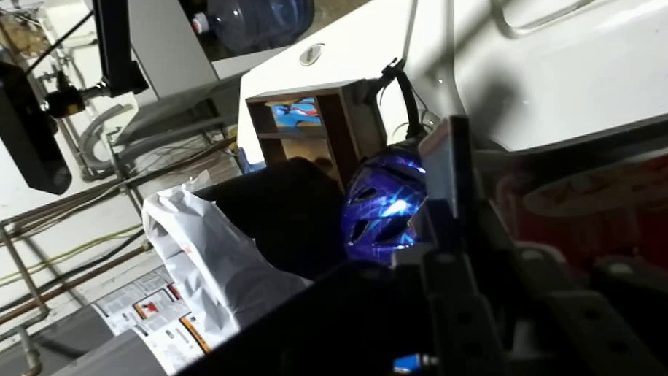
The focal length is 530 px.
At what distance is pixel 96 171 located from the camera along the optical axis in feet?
7.42

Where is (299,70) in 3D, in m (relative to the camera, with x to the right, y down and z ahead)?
(-0.065, -0.224, 1.015)

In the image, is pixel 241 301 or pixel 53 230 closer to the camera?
pixel 241 301

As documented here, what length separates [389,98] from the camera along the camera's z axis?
0.78 metres

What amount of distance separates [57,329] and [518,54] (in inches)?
70.12

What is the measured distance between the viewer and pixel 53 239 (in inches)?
84.92

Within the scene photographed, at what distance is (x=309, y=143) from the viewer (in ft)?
3.03

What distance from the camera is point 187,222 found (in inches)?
29.43

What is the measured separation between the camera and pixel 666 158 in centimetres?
19.6

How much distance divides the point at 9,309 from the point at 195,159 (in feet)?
2.78

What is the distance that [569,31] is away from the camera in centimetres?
52.8

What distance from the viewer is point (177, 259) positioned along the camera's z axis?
0.84 meters

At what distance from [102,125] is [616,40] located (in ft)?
6.81

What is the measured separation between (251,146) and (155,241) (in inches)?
13.09

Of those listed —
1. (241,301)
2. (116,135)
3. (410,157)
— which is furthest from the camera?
(116,135)

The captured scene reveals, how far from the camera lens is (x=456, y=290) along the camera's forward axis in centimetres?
11.2

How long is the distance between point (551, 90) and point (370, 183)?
235 millimetres

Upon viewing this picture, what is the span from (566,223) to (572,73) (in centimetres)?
39.7

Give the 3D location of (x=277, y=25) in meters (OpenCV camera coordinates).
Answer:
(-0.240, -0.699, 2.290)

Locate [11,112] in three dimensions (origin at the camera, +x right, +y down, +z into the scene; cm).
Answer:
(-28.7, -6.8, 49.3)

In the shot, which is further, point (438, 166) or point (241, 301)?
point (241, 301)

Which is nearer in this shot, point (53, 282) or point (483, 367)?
point (483, 367)

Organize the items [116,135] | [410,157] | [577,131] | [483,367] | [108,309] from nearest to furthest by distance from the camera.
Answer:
[483,367], [577,131], [410,157], [108,309], [116,135]
